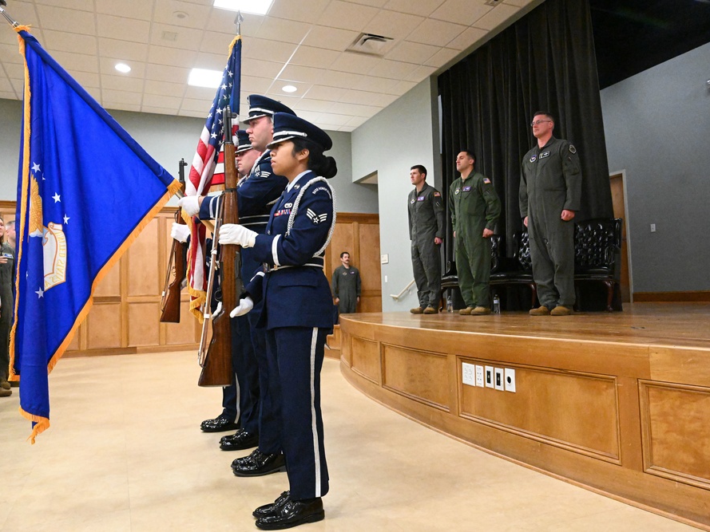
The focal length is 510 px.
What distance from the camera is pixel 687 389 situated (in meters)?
1.54

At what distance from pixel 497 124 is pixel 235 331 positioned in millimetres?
4668

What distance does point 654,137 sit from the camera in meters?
7.32

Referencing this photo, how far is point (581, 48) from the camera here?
16.2ft

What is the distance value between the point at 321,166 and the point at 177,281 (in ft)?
4.21

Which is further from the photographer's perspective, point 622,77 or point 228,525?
point 622,77

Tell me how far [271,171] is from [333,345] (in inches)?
184

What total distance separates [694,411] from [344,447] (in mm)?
1477

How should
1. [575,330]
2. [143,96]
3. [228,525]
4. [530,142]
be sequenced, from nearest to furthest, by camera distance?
[228,525], [575,330], [530,142], [143,96]

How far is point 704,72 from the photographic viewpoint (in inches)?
264

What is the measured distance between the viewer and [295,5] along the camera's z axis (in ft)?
16.2

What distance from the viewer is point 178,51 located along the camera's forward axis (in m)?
5.75

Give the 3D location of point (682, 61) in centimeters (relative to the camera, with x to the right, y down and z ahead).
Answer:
(443, -277, 696)

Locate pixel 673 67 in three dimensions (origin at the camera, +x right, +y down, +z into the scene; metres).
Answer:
(4.39, -2.74, 7.08)

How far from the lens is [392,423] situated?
2.88m

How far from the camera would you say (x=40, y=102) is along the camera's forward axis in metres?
1.82

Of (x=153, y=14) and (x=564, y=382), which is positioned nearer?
(x=564, y=382)

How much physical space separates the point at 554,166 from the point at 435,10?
239cm

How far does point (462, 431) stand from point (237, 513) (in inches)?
47.6

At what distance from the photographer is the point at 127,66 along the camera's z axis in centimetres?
607

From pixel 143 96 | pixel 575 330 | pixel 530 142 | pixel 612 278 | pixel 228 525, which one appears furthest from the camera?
pixel 143 96

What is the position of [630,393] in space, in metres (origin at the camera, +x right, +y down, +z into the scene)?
(0.91, 0.42, 1.70)

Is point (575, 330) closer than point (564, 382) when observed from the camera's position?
No
